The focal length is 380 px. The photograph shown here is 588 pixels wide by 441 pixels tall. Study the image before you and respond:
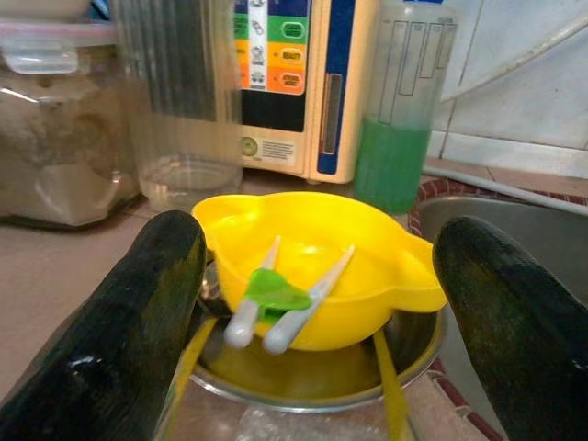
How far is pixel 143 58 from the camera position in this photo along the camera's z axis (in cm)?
26.7

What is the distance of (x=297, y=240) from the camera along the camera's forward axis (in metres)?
0.25

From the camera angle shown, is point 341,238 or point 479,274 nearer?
point 479,274

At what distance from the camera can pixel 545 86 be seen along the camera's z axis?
16.77 inches

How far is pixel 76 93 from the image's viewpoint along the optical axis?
0.800 feet

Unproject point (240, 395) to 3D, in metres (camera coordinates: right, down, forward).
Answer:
(-0.023, 0.072, 0.151)

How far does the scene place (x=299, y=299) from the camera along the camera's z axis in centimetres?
13.4

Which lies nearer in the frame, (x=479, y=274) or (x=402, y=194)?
(x=479, y=274)

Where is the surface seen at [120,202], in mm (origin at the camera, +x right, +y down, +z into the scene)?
(-142, -14, 302)

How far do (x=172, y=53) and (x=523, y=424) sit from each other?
290mm

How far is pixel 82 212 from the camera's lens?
0.902ft

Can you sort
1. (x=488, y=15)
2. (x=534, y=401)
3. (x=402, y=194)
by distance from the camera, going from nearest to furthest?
(x=534, y=401), (x=402, y=194), (x=488, y=15)

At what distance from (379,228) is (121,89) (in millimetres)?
211

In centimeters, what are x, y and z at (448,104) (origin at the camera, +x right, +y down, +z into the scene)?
(19.1, -14.4, 46.0)

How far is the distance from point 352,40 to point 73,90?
0.20 meters

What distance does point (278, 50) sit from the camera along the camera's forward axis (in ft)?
0.99

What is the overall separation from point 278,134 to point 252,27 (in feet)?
0.29

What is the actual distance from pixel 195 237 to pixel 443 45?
26.7 cm

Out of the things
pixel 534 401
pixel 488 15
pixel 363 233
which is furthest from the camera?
pixel 488 15

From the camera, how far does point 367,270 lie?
0.23 metres

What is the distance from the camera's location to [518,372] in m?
0.07

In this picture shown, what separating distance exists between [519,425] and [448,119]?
0.46 meters

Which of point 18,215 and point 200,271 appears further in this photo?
point 18,215
